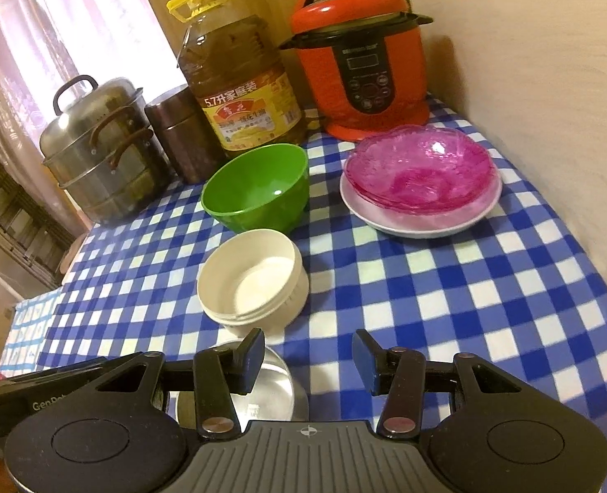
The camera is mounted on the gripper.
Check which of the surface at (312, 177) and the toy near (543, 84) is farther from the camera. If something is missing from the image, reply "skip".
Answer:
skip
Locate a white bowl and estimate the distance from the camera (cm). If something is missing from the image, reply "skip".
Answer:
(255, 281), 36.6 cm
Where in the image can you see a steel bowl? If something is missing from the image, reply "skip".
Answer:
(276, 386)
